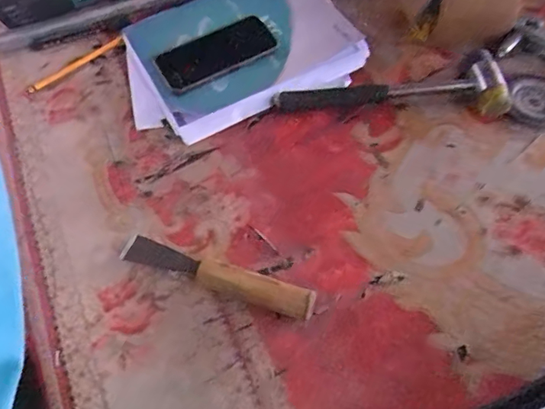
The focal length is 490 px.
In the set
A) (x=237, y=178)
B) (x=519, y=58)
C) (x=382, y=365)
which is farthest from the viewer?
(x=519, y=58)

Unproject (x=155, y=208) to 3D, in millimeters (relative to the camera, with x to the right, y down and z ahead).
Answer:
(-139, 5, 583)

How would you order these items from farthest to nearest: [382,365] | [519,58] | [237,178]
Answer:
[519,58]
[237,178]
[382,365]

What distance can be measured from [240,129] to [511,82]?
340mm

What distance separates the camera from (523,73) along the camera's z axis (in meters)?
0.64

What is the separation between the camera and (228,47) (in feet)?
2.22

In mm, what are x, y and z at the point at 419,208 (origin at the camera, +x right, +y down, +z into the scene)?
(166, 5, 556)

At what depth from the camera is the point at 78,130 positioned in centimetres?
64.6

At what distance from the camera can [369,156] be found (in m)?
0.60

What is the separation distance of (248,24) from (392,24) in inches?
9.42

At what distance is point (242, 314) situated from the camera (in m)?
0.51

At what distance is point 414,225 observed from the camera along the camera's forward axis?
554mm

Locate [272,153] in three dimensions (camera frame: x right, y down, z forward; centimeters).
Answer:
(0.0, -6.3, 61.2)

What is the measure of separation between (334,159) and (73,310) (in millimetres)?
340

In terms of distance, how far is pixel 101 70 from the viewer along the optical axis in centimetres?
68.9

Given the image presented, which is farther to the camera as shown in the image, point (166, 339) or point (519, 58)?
point (519, 58)

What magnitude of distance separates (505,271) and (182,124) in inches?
16.21

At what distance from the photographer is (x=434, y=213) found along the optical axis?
1.822ft

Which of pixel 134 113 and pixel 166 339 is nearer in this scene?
pixel 166 339

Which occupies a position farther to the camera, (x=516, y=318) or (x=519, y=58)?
(x=519, y=58)

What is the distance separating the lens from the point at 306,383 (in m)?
0.47

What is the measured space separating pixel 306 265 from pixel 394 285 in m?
0.10

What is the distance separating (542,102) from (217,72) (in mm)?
413
